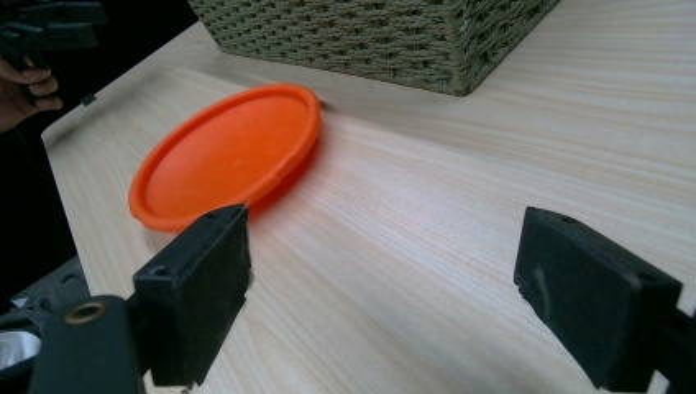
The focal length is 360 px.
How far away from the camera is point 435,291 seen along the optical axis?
0.148 meters

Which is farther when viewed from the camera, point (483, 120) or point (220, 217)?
point (483, 120)

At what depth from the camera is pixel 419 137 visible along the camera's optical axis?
0.702ft

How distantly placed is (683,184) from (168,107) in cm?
45.1

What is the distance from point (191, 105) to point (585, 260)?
40.5cm

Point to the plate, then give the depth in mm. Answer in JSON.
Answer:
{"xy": [224, 151], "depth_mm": 278}

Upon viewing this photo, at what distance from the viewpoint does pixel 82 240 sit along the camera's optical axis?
291mm

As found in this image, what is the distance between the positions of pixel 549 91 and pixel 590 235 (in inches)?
6.04

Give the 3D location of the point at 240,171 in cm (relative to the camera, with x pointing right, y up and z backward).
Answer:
(-7.7, 1.8, -25.6)

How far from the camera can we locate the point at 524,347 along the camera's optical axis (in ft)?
0.403

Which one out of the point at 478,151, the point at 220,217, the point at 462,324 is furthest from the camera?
the point at 478,151

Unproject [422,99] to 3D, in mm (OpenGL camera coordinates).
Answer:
(50, 65, -237)

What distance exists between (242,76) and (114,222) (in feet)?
0.643

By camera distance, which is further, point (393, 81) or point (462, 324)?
point (393, 81)

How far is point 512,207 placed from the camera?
0.160m

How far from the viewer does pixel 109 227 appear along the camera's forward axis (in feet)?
0.948

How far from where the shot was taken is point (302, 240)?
0.643 feet

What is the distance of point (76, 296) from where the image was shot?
0.394m
